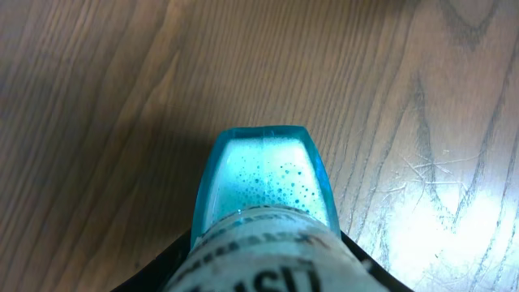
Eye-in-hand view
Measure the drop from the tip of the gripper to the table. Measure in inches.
3.8 inches
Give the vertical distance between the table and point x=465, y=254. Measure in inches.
0.0 inches
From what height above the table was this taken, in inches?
7.6 inches
